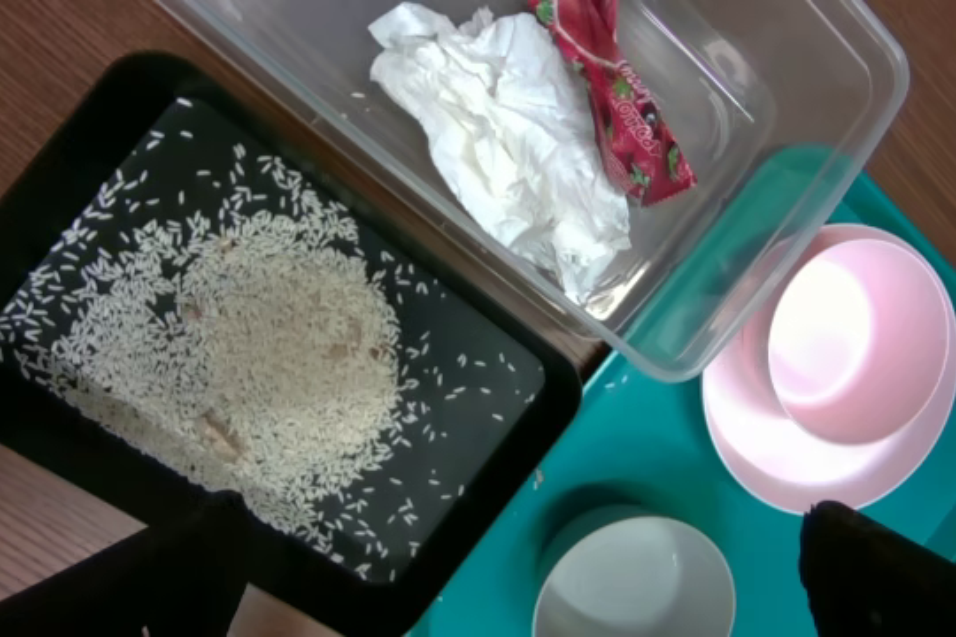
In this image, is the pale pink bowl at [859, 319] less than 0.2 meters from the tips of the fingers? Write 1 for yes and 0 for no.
0

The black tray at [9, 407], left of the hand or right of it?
left

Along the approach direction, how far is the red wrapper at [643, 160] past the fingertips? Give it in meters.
0.224 meters

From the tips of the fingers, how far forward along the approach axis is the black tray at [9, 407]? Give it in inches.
6.5 inches

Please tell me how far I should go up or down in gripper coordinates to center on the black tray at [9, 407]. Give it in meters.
0.092 meters down

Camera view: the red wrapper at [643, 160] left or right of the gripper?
right

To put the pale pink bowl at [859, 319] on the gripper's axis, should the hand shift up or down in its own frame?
down

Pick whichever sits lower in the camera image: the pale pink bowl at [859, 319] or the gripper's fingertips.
the gripper's fingertips

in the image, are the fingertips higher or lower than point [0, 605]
higher

